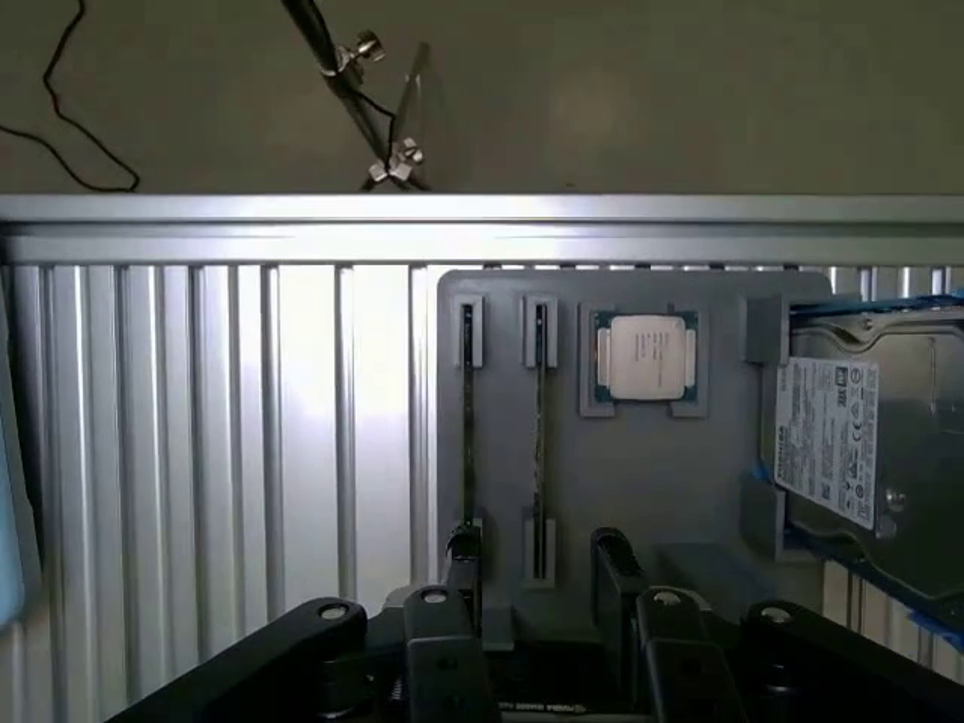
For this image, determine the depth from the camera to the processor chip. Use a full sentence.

Along the camera's viewing axis, the processor chip is 29.4 centimeters out.

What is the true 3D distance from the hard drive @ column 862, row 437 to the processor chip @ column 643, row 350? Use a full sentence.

The straight-line distance between the hard drive @ column 862, row 437 and the processor chip @ column 643, row 350 is 10.3 centimeters.

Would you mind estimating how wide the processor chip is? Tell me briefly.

For the processor chip, the width is 4.9 centimeters.

